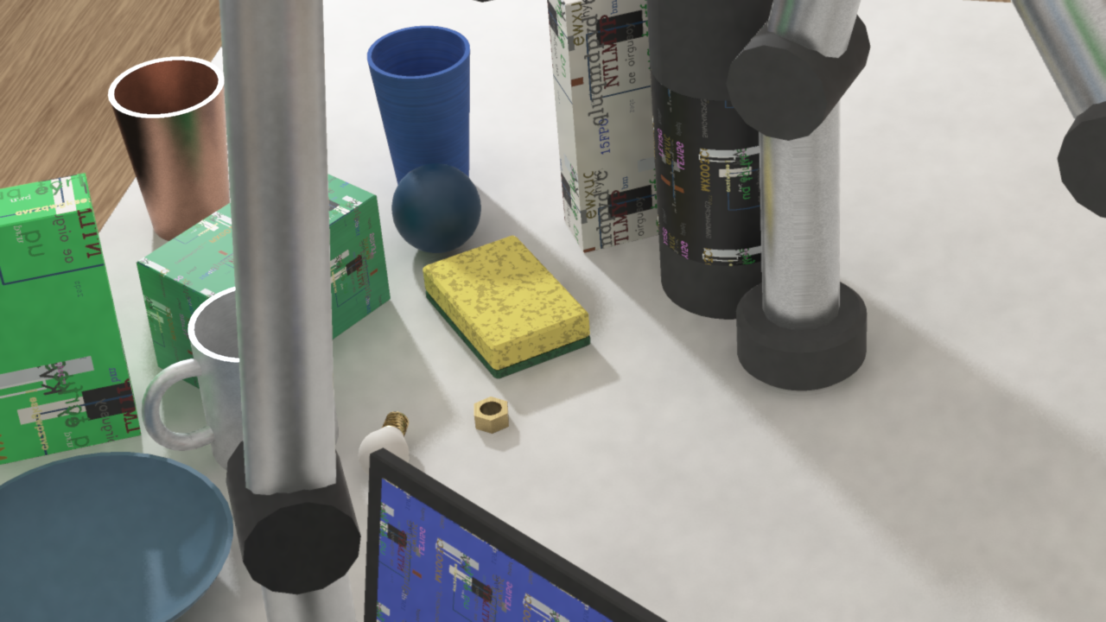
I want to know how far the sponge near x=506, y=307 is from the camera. 144 cm.
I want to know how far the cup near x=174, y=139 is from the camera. 151 cm.
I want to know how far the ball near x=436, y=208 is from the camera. 150 cm.
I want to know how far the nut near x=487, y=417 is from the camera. 138 cm.
